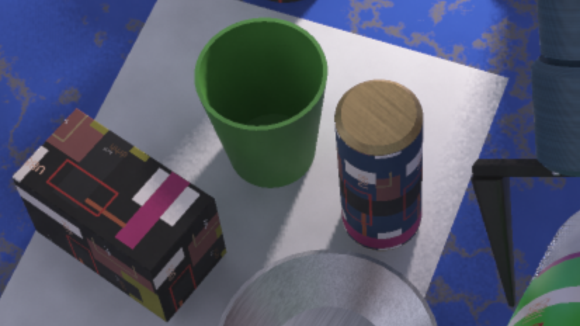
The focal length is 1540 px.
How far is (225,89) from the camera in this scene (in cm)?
102.8

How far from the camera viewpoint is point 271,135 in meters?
0.965

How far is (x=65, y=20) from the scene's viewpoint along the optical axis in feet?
3.704

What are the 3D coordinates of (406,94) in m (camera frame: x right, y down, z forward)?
(0.070, -0.041, 0.919)

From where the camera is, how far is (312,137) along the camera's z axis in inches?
39.63

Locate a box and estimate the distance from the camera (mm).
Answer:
(122,214), 957 mm

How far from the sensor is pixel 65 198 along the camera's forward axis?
965 mm

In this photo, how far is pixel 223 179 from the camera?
105.3cm

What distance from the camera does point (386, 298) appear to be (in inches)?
38.80

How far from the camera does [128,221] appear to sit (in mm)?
954
